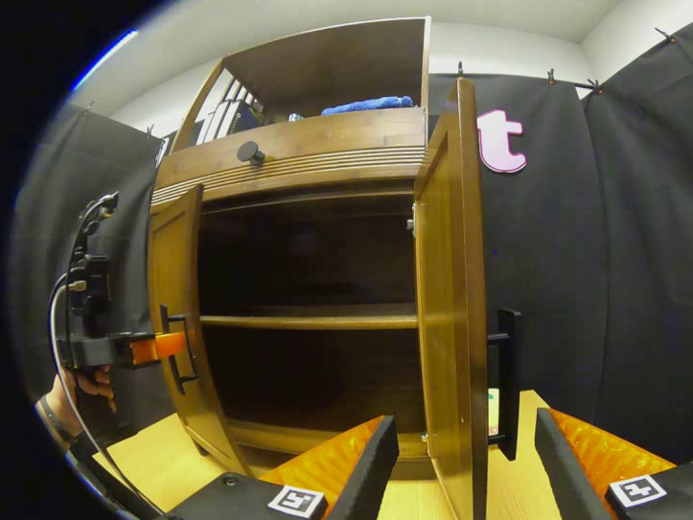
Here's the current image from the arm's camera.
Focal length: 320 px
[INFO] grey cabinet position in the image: Not in view
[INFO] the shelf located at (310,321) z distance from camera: 46.6 cm
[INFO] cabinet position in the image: (300,159)
